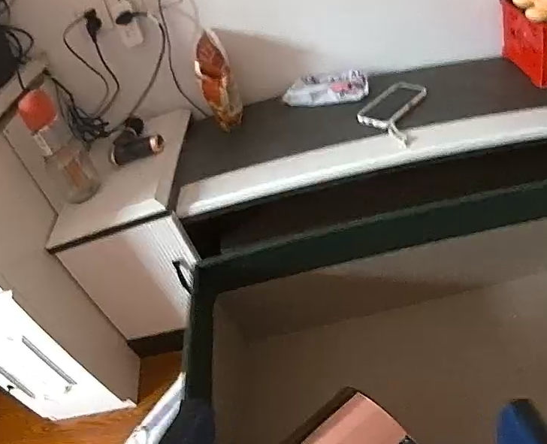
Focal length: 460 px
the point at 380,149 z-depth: 82.5 centimeters.
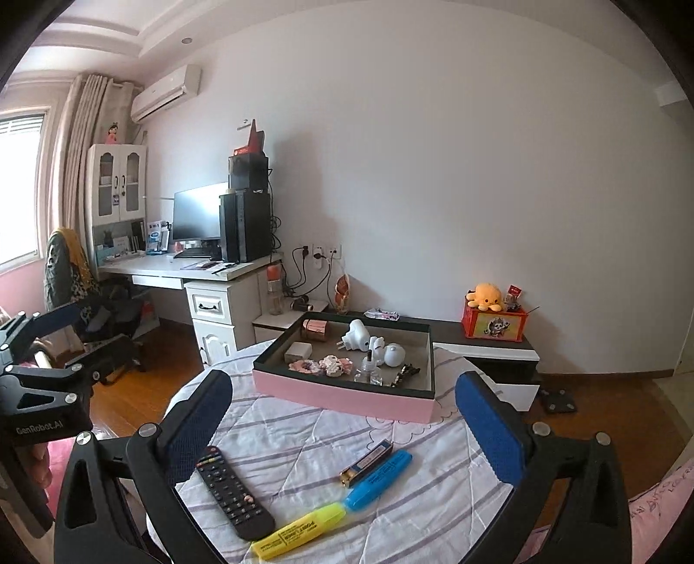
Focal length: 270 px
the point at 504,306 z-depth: 119.2 centimeters.
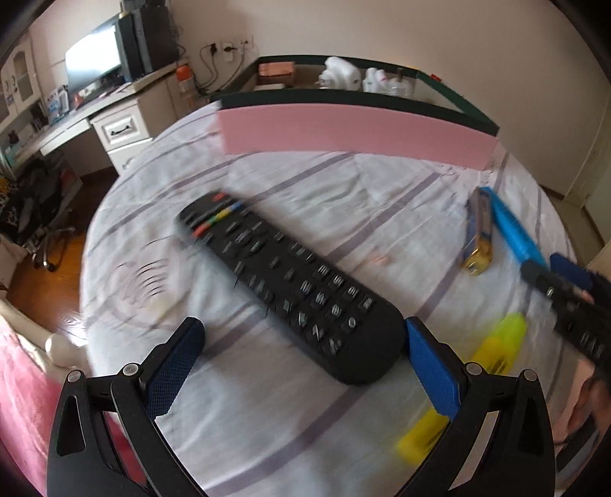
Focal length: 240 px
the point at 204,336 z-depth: 10.3 centimeters.
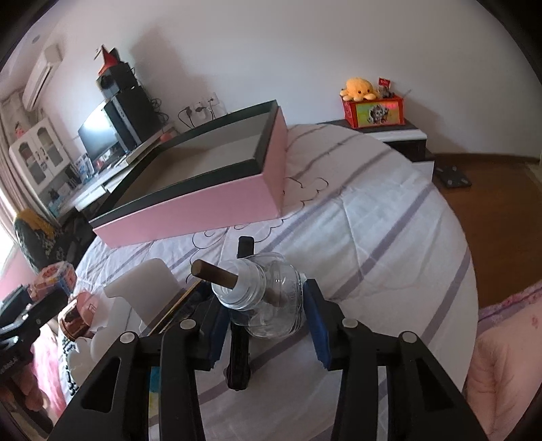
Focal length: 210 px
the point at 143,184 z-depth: 33.9 centimeters.
